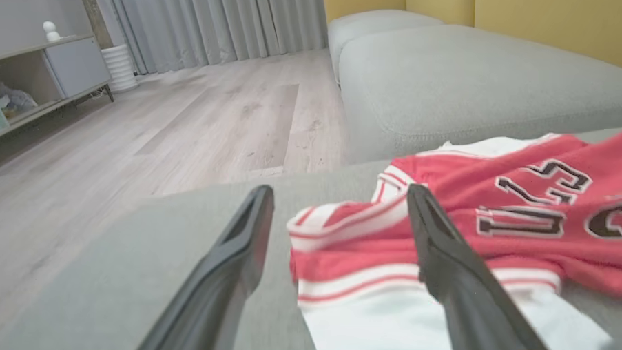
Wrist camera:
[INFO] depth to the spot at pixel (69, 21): 270.4 cm
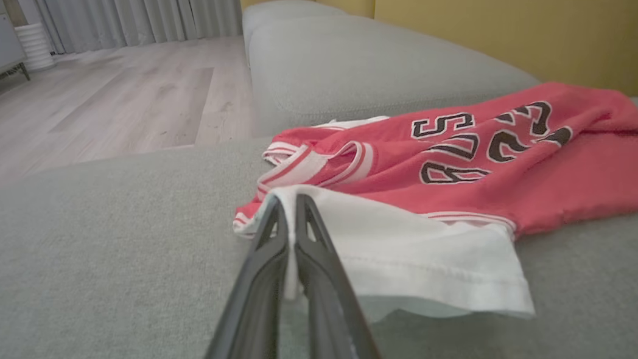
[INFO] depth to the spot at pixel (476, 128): 26.5 cm
